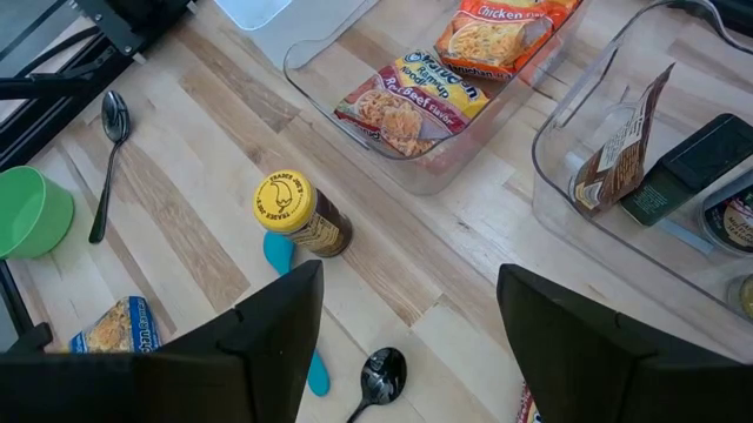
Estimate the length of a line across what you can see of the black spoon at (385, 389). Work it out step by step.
Physical span ~ 3.2 cm
Edges: (362, 383), (399, 393)
Apparent span = sqrt((399 - 362)**2 + (393 - 383)**2) = 38 px
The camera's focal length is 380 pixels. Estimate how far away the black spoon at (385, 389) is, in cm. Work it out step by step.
Depth = focal length * physical span / apparent span = 380 * 3.2 / 38 = 32.0 cm
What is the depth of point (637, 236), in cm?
31.8
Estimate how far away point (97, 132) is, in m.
0.54
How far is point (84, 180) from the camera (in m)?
0.51
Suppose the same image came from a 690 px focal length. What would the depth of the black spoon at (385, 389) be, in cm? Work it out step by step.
Depth = focal length * physical span / apparent span = 690 * 3.2 / 38 = 58.1 cm
